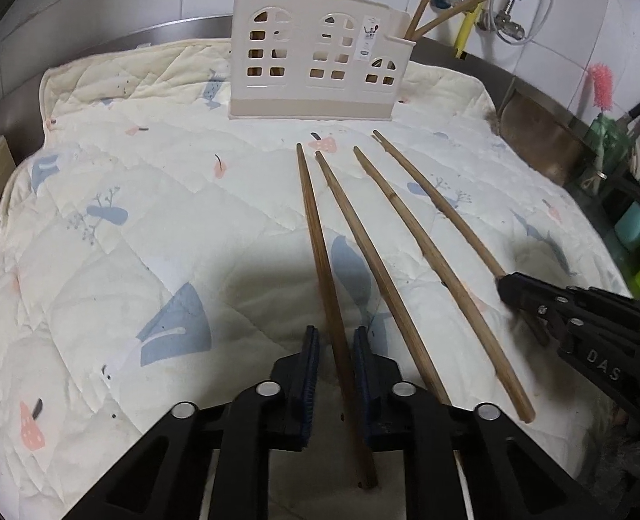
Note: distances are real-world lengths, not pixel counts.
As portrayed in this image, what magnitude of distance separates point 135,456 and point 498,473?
0.286 feet

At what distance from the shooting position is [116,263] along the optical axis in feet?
0.44

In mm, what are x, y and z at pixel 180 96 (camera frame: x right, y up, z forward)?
(-176, 203, 272)

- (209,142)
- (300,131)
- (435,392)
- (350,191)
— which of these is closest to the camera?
(435,392)

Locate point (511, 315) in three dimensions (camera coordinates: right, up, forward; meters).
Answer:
(0.121, -0.035, 0.145)

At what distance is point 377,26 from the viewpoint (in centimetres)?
19.8

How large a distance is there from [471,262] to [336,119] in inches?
8.15

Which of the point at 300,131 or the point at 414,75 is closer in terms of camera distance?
the point at 300,131

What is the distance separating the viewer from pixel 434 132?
1.001 ft

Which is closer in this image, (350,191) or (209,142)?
(350,191)

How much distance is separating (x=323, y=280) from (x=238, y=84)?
0.721 feet

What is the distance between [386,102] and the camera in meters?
0.28

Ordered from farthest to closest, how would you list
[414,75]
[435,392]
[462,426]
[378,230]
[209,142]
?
[414,75], [209,142], [378,230], [435,392], [462,426]

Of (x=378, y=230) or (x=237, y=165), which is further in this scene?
(x=237, y=165)

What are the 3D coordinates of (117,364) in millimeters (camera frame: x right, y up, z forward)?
(-98, -49, 101)

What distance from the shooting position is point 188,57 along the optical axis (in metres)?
0.24

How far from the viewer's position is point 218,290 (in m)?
0.14

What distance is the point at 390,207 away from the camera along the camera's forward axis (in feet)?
0.62

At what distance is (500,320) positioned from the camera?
5.57 inches

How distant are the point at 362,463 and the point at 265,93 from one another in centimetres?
30.1

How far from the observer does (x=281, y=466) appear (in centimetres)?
8.8

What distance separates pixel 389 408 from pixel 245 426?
0.04 meters

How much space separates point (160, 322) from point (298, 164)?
152mm
